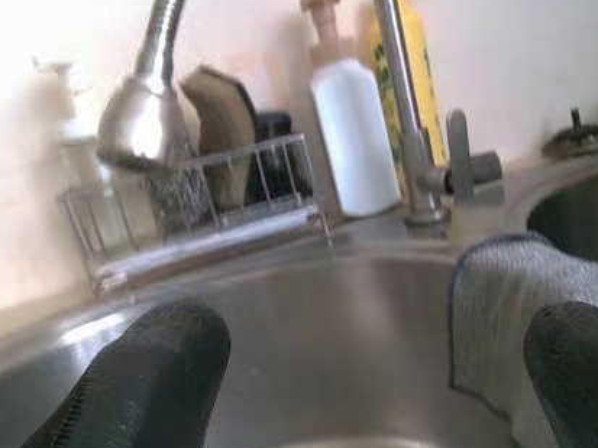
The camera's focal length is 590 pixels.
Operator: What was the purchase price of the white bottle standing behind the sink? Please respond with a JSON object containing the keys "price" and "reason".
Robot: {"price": null, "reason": "The purchase price of the bottle cannot be determined from the photo."}
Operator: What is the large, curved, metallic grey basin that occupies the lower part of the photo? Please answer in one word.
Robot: Sink
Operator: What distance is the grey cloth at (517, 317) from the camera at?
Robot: 30.7 cm.
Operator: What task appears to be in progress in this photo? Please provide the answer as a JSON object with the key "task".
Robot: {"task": "handling a cloth at a sink, possibly to clean or tidy it"}
